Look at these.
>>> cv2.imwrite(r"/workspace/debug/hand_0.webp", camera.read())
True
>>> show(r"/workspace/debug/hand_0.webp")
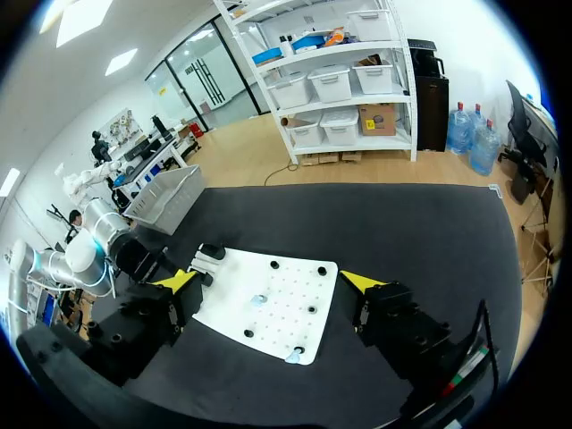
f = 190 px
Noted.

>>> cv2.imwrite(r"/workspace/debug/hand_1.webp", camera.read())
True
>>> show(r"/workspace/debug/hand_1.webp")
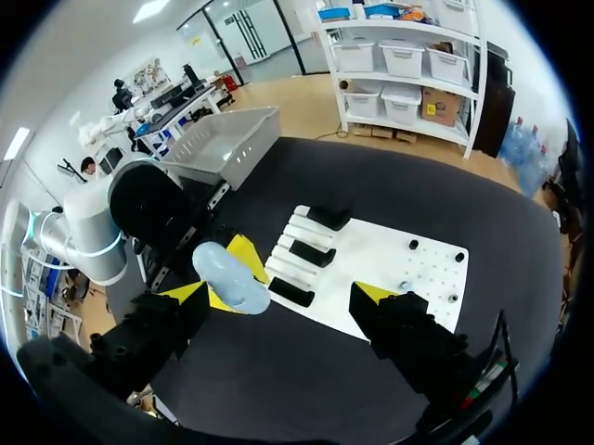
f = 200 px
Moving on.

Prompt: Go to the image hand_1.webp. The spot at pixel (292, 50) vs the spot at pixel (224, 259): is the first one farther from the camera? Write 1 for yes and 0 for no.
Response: 1

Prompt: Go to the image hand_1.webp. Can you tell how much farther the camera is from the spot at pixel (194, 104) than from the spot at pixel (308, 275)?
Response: roughly 113.1 centimetres

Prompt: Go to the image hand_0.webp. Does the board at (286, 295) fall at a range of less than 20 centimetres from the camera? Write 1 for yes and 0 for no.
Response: 0

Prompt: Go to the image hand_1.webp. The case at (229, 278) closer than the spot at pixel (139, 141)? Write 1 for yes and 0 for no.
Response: 1

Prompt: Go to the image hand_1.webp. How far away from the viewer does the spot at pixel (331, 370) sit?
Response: roughly 18.4 centimetres

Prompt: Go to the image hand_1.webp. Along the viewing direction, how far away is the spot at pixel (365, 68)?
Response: roughly 100.8 centimetres

